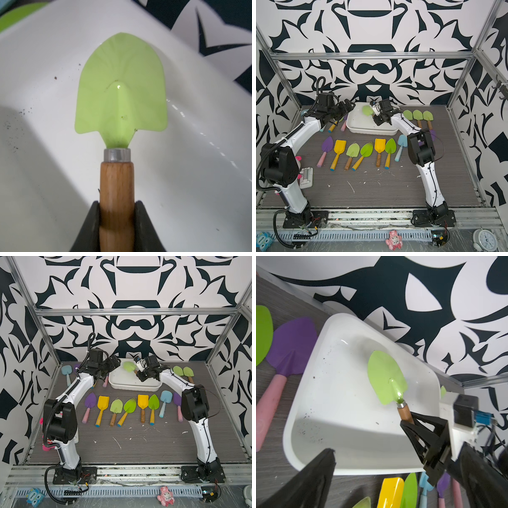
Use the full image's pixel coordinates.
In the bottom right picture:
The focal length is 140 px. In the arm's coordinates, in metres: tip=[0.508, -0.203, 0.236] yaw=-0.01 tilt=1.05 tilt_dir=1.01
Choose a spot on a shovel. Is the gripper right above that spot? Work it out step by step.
Shovel: pixel (386, 380)
Going straight down, the gripper lands at: (312, 443)
Gap right in the image ≈ 0.075 m
Gap up in the image ≈ 0.097 m
Image right, in the arm's axes = (cos(yaw), sin(yaw)) = (cos(-0.01), sin(-0.01)) = (1.000, -0.010)
Image up, in the arm's axes = (-sin(yaw), cos(yaw)) = (0.010, 1.000)
Move = gap right · image right + gap up · image up = 0.075 · (1.000, -0.010) + 0.097 · (0.010, 1.000) = (0.076, 0.096) m
New position = tip + move = (0.508, -0.203) + (0.076, 0.096) = (0.584, -0.107) m
Length of the move = √(0.076² + 0.096²) = 0.122 m
Lined up (within 0.02 m)? 0.122 ≥ 0.02, so no
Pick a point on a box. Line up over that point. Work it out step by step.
Box: pixel (302, 386)
Going straight down, the gripper lands at: (312, 443)
Gap right in the image ≈ -0.041 m
Gap up in the image ≈ 0.071 m
Image right, in the arm's axes = (cos(yaw), sin(yaw)) = (cos(-0.01), sin(-0.01)) = (1.000, -0.010)
Image up, in the arm's axes = (-sin(yaw), cos(yaw)) = (0.010, 1.000)
Move = gap right · image right + gap up · image up = -0.041 · (1.000, -0.010) + 0.071 · (0.010, 1.000) = (-0.040, 0.071) m
New position = tip + move = (0.508, -0.203) + (-0.040, 0.071) = (0.468, -0.132) m
Length of the move = √((-0.040)² + 0.071²) = 0.081 m
Lined up already (within 0.02 m)? 0.081 ≥ 0.02, so no
